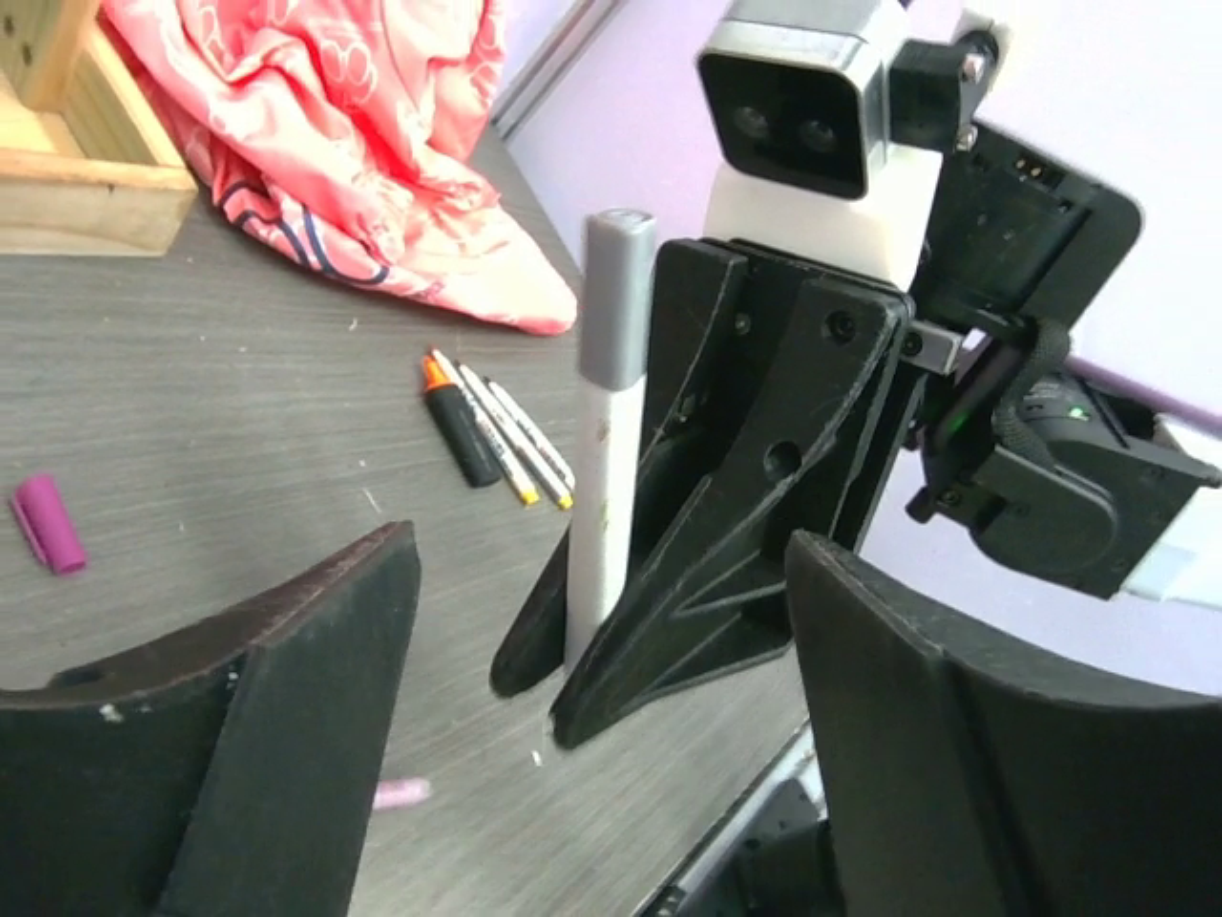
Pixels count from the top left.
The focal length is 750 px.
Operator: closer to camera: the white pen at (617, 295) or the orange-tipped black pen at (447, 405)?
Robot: The white pen
